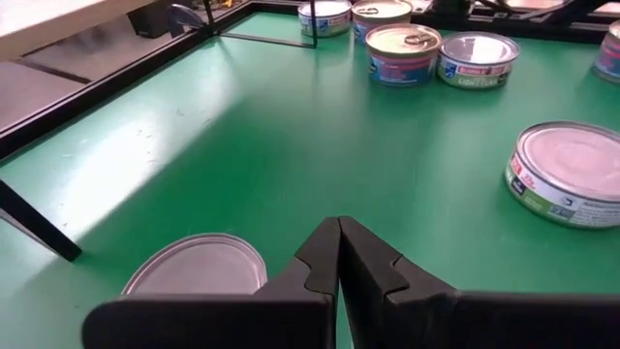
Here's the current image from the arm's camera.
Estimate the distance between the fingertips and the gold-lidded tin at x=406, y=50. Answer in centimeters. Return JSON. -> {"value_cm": 29.7}
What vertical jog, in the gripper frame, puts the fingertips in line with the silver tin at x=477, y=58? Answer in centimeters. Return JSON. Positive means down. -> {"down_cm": -6.1}
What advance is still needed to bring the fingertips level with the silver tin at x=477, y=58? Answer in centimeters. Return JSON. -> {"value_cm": 26.9}
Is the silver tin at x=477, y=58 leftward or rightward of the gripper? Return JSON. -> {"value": "right"}
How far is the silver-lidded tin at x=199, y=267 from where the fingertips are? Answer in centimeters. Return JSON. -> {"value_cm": 11.0}
